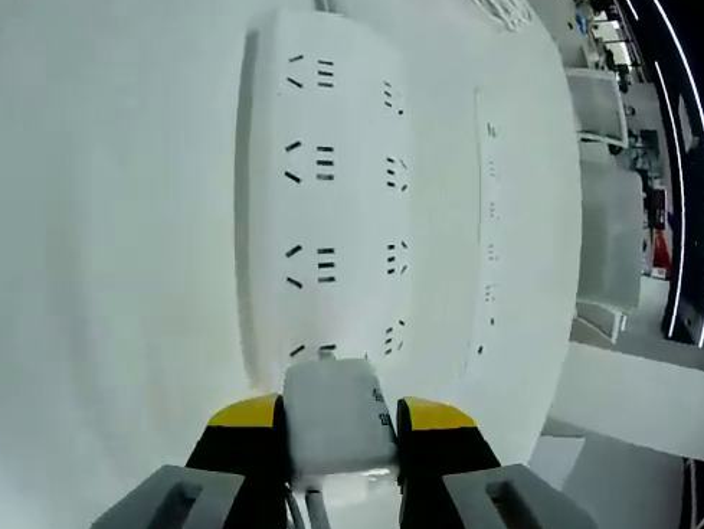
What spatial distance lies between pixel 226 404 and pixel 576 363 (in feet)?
8.759

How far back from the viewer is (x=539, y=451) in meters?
0.848

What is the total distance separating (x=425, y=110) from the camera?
212 mm

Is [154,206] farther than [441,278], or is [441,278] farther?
[441,278]

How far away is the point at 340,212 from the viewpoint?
0.140m

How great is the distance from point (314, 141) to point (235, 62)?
0.213ft

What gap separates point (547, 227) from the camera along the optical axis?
430 mm

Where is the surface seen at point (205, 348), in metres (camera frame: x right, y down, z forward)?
(-0.073, 0.041, 0.135)

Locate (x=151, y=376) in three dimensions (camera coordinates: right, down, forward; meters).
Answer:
(-0.097, 0.054, 0.117)

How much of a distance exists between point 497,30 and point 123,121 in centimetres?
46.0

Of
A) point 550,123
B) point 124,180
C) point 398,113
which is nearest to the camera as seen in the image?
point 124,180

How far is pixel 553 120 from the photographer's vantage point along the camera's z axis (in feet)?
1.503

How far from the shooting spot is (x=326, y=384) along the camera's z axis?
0.353 ft

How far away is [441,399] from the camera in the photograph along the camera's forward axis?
27.5cm

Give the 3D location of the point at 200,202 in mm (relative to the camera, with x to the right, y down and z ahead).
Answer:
(-70, -29, 127)

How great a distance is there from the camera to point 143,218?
11.0cm

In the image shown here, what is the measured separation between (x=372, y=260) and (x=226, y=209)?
7.6cm

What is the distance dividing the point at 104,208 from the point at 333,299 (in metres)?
0.115

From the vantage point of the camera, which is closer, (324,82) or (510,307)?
(324,82)

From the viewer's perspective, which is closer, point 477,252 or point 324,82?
point 324,82

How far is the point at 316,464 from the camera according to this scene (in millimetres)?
76

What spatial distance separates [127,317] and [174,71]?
11.9 cm

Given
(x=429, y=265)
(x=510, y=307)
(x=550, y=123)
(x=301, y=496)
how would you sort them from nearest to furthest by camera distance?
1. (x=301, y=496)
2. (x=429, y=265)
3. (x=510, y=307)
4. (x=550, y=123)
